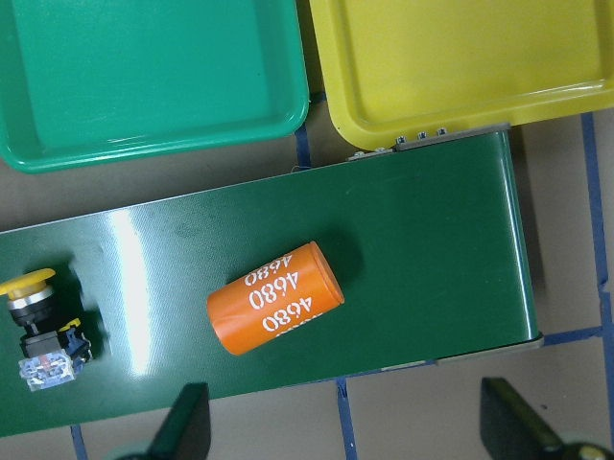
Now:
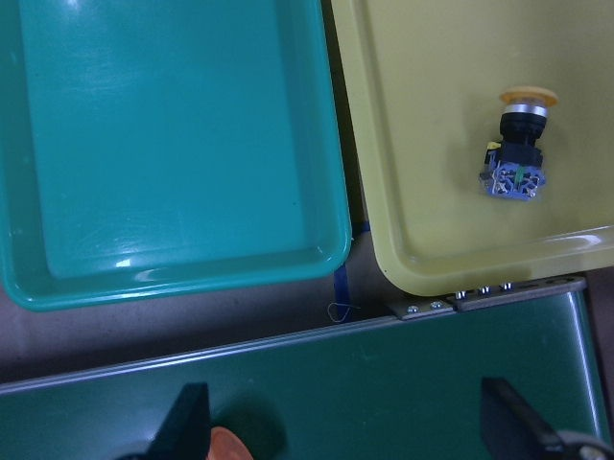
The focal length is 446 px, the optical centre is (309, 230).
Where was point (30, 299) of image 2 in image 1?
[21, 162]
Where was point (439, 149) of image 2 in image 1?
[390, 19]
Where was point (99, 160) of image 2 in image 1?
[77, 36]
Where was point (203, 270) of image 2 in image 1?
[177, 135]
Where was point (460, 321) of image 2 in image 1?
[398, 159]
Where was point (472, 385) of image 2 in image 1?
[408, 214]
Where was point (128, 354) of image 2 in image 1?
hidden
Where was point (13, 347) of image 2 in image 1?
[12, 212]
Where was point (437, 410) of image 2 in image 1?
[378, 235]
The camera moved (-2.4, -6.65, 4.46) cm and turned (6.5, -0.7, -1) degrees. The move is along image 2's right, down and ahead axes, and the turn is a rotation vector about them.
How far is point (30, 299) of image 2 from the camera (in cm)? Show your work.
In image 1: (21, 162)
Lens distortion: small
Corrected for the turn = (21, 162) rotated by (-6.5, 0.7, 1) degrees = (33, 209)
Shift in y = 209 - 299 = -90 px
Pixels from centre = 209 - 230 = -21 px
Depth = (focal length · move down - pixels from centre · move ahead) / shift = (446 · (-6.65) - (-21) · 4.46) / (-90) = (-2965.9 - (-93.66)) / (-90) = -2872.24 / (-90) = 31.9 cm
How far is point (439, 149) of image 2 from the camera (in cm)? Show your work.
In image 1: (390, 19)
Lens distortion: small
Corrected for the turn = (390, 19) rotated by (-6.5, 0.7, 1) degrees = (395, 79)
Shift in y = 79 - 149 = -70 px
Pixels from centre = 79 - 230 = -151 px
Depth = (focal length · move down - pixels from centre · move ahead) / shift = (446 · (-6.65) - (-151) · 4.46) / (-70) = (-2965.9 - (-673.46)) / (-70) = -2292.44 / (-70) = 32.7 cm
